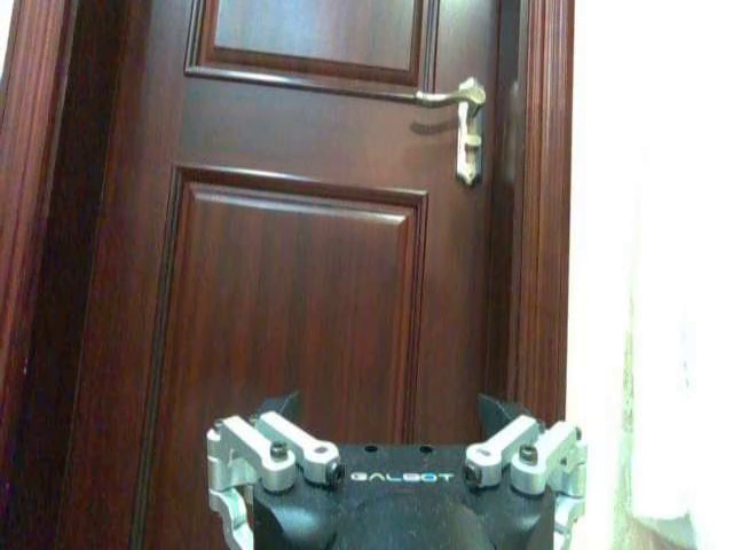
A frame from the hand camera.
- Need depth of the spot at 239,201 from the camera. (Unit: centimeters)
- 63.4 centimeters
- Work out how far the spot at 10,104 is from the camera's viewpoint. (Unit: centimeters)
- 52.1 centimeters
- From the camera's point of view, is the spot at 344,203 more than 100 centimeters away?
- Nope
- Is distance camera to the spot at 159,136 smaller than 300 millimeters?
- Nope
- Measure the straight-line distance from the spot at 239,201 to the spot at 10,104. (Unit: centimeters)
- 31.5 centimeters
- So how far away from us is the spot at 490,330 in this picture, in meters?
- 0.600 meters
